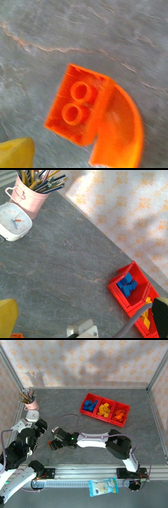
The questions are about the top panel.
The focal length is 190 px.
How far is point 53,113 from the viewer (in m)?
0.141

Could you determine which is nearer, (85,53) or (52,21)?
(85,53)

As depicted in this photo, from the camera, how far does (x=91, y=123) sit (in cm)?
13.0

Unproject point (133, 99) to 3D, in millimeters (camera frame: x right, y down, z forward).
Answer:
(40, 12, 153)

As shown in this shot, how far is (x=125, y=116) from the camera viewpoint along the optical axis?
0.143 m

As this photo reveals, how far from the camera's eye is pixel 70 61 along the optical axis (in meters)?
0.184

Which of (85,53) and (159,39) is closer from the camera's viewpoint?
(159,39)

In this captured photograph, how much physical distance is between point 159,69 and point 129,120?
4.7cm

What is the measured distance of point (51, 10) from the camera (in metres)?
0.204

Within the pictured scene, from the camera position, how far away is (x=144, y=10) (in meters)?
0.162

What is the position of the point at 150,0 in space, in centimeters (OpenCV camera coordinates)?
(5.8, -7.4, 16.1)

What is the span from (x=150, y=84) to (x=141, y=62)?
20 millimetres

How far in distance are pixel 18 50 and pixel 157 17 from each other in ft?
0.471

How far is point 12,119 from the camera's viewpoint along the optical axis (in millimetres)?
199

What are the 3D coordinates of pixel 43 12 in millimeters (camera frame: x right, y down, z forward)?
(-42, -76, 208)

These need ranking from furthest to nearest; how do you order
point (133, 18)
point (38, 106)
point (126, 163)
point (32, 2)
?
point (32, 2) → point (38, 106) → point (133, 18) → point (126, 163)

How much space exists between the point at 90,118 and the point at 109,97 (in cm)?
2.2

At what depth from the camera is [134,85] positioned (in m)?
0.154

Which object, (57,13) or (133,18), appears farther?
(57,13)

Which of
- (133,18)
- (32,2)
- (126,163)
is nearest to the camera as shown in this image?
(126,163)

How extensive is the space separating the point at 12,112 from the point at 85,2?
0.425 feet

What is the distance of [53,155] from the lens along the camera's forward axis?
6.87 inches
